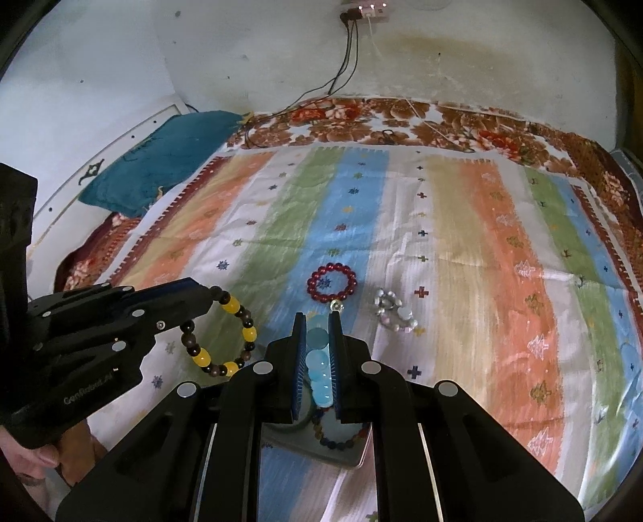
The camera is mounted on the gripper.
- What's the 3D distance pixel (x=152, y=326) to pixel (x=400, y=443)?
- 0.114 m
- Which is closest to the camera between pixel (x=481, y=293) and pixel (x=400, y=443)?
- pixel (x=400, y=443)
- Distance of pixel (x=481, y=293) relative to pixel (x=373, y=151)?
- 0.474 m
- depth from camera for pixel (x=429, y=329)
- 0.277 m
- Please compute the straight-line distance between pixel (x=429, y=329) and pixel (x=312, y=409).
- 0.167 m
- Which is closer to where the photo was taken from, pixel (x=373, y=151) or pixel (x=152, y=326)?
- pixel (x=152, y=326)
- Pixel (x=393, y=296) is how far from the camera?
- 0.318 m
